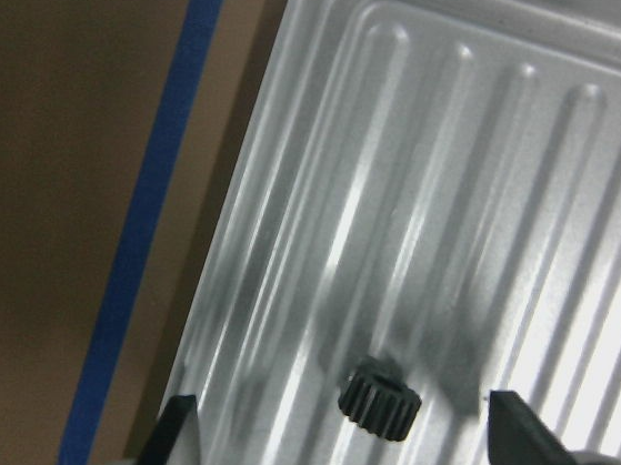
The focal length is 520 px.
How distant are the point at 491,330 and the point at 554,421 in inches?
1.32

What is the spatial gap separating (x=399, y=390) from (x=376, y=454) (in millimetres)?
27

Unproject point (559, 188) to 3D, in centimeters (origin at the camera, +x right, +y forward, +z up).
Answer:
(7.3, 15.3, 1.3)

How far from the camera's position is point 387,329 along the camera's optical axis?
0.158 m

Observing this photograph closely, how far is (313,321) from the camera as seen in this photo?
15.8cm

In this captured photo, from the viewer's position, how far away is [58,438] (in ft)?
0.541

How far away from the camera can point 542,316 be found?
156 millimetres

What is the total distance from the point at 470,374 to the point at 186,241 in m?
0.096

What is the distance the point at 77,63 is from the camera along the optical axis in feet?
0.520

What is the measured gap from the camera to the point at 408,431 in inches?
5.69

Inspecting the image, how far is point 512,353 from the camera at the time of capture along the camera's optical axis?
15.7 cm

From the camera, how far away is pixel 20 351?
0.164 m

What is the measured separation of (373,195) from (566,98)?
0.063 m

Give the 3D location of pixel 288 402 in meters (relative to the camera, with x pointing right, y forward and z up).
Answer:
(-0.007, 0.160, -0.052)

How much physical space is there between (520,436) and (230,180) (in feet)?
0.343

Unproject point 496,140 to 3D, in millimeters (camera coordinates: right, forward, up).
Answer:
(55, 153, 27)

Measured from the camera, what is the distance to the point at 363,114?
15.4 centimetres

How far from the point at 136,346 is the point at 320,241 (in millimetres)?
67
